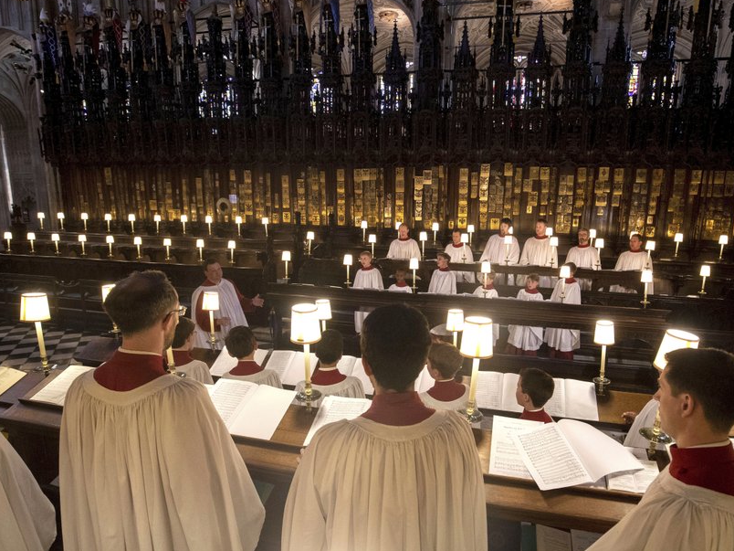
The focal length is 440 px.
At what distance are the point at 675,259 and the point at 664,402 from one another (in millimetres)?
10942

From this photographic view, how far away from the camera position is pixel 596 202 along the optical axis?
12.6 m

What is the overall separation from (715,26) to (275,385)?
1442 centimetres

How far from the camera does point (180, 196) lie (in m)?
16.7

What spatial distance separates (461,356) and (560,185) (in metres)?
11.3

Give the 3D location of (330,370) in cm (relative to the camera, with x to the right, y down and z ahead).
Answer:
(-30, 80, 379)

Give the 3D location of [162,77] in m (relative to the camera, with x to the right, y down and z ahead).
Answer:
(-7.01, -6.85, 15.88)

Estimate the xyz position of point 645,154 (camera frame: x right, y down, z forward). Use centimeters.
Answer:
(758, -327, 1153)

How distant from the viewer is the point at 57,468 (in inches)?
148

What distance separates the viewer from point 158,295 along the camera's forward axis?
2184 mm

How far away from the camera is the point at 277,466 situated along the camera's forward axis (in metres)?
2.58

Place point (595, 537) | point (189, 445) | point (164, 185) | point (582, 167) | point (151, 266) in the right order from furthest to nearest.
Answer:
1. point (164, 185)
2. point (582, 167)
3. point (151, 266)
4. point (595, 537)
5. point (189, 445)

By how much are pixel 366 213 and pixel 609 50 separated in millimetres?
8270

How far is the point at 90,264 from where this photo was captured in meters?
10.9

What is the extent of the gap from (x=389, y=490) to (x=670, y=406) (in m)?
1.17

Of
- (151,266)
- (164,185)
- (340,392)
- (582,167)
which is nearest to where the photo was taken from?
(340,392)

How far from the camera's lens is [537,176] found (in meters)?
13.0

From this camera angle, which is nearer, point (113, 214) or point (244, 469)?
point (244, 469)

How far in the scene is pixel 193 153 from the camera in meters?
15.6

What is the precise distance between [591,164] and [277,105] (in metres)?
9.79

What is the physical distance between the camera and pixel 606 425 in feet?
11.5

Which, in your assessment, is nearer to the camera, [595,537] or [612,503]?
[612,503]

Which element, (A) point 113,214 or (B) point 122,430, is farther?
(A) point 113,214
